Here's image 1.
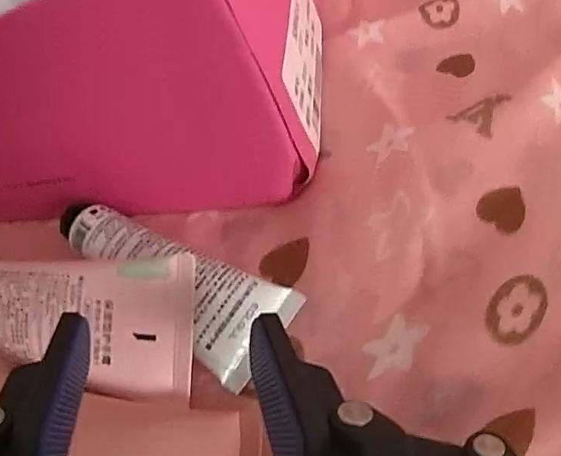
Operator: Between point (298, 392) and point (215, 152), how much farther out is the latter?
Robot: Roughly 6.6 cm farther from the camera.
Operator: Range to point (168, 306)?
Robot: Somewhere near 14.0 cm.
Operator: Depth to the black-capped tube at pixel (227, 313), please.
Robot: The black-capped tube at pixel (227, 313) sits about 14.5 cm away.
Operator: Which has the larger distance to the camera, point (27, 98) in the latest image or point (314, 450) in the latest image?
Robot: I think point (27, 98) in the latest image.
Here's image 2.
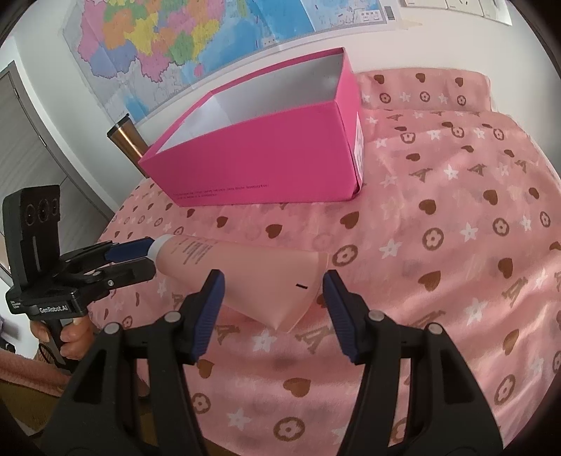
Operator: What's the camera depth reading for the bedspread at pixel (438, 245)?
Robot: Roughly 13.3 cm.
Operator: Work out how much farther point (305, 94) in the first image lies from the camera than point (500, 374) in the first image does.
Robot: 5.2 cm behind.
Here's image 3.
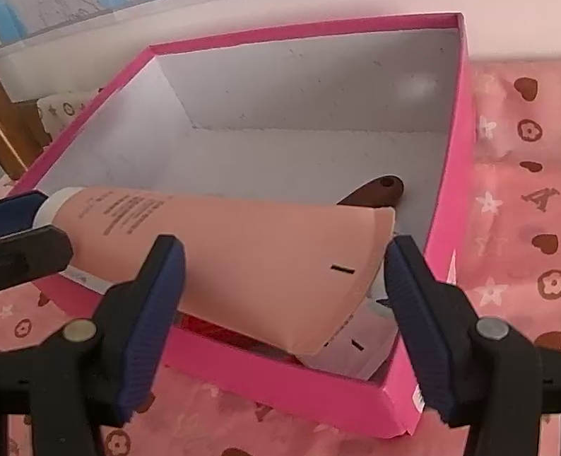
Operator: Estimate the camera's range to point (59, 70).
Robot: It's roughly 53.7 cm from the lens.
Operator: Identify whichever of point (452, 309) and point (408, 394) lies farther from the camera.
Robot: That's point (408, 394).
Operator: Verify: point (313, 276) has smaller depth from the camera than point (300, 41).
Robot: yes
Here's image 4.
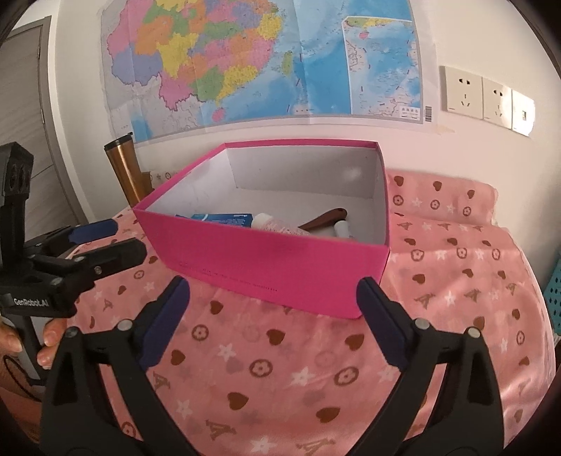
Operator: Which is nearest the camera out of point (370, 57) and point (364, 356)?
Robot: Point (364, 356) is closer.
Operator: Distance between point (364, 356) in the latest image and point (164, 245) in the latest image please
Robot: Estimated: 26.1 cm.
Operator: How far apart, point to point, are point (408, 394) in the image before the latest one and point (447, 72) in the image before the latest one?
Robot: That's roughly 22.4 cm.
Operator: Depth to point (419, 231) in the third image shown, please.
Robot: 28.0 cm.
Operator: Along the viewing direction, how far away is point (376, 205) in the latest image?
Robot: The depth is 28.3 cm.
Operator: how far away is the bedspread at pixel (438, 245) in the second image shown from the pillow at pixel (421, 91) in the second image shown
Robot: Looks like 30.1 cm.
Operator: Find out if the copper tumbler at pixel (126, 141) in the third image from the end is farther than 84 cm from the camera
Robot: no
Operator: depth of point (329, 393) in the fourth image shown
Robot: The camera is 13.3 cm from point (329, 393) in the fourth image shown.
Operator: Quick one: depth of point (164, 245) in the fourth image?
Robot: Depth: 25.5 cm.
